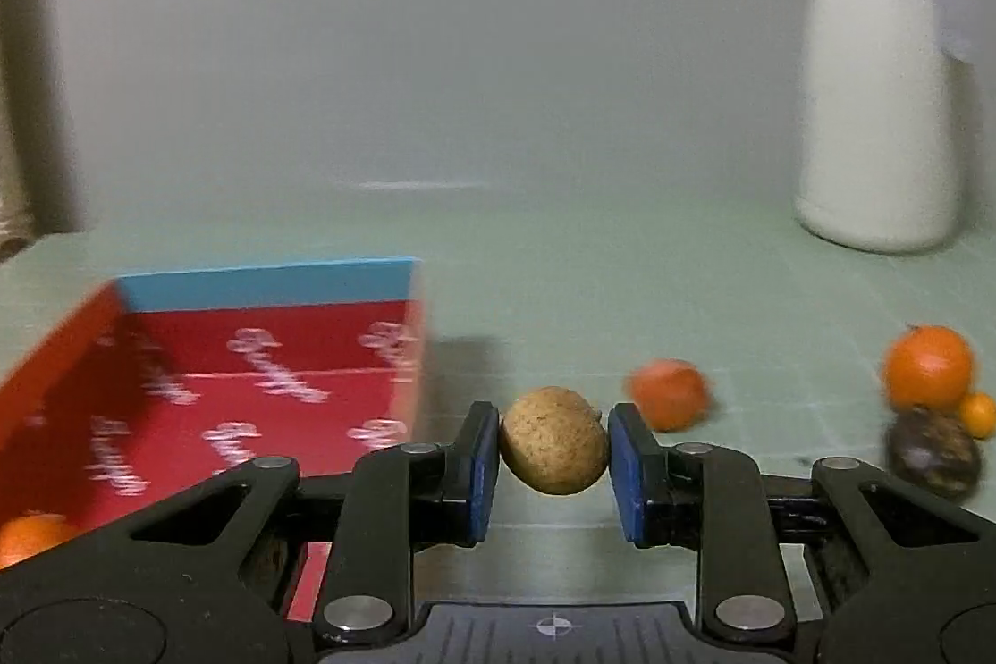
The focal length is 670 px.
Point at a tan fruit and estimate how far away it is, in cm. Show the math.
Pixel: (553, 440)
Edges: (554, 386), (554, 496)
Size in pixels = 496 − 386 = 110 px
Actual size ≈ 2.3 cm
Distance from the camera = focal length × actual size ÷ size in pixels = 670 × 2.3 ÷ 110 = 14.0 cm
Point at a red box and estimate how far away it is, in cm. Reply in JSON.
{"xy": [198, 393], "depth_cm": 29.4}
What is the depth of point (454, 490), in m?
0.099
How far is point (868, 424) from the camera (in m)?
0.262
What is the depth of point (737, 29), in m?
0.511
